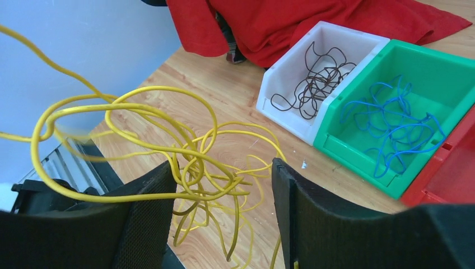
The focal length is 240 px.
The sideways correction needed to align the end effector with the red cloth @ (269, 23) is 2.6 in right.
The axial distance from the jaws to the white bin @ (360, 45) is 10.2 in.
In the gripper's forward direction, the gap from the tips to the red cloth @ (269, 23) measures 13.7 in.
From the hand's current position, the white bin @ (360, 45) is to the right.
